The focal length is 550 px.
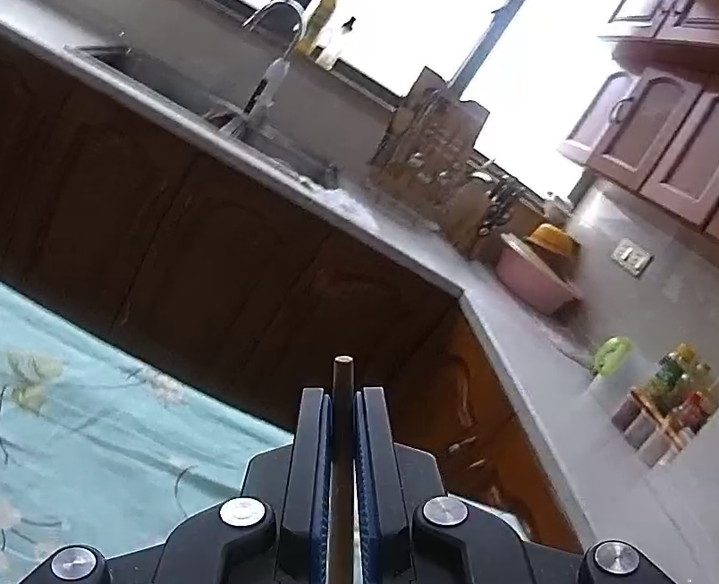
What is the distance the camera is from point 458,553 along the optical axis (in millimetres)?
70

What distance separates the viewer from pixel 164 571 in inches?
2.44

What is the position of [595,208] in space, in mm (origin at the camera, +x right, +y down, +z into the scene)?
(890, -305, 1964)

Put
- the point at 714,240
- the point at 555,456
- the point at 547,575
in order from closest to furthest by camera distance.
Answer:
the point at 547,575, the point at 555,456, the point at 714,240

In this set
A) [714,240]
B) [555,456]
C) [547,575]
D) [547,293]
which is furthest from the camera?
[547,293]

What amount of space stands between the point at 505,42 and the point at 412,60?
33.1cm

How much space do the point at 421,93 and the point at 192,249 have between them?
86.6cm

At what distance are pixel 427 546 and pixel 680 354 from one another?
152.3cm

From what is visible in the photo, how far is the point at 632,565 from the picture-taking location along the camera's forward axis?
6.3cm

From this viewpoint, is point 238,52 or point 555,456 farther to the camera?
point 238,52

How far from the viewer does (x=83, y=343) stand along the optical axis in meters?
0.459

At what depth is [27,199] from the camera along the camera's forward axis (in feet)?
3.812

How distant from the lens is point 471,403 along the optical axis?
46.66 inches

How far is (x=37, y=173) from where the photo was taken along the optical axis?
113.8 centimetres

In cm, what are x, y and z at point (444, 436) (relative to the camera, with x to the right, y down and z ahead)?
(18.9, 32.2, 121.0)

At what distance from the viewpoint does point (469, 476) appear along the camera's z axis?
3.497ft

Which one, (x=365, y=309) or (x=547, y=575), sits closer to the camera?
(x=547, y=575)

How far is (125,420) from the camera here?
0.420 meters

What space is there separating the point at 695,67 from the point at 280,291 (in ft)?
4.658

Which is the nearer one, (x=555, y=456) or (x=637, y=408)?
(x=555, y=456)

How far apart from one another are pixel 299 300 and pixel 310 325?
73mm

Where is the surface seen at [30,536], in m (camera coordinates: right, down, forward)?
(-0.202, 0.155, 0.281)

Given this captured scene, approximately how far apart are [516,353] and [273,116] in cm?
100.6
